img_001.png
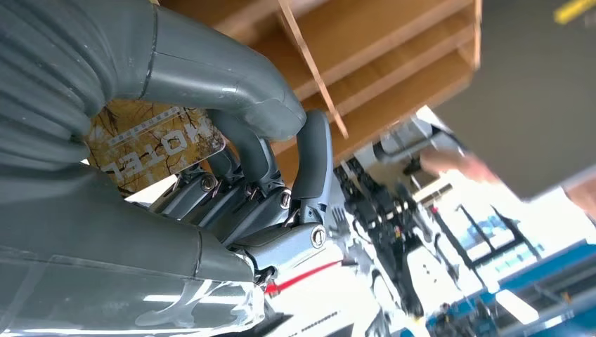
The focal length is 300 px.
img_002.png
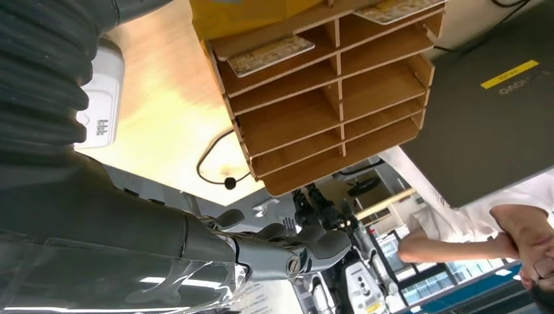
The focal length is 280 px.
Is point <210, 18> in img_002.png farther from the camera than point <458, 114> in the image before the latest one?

no

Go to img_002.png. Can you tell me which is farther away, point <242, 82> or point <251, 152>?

point <251, 152>

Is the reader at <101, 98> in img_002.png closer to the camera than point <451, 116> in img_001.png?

yes

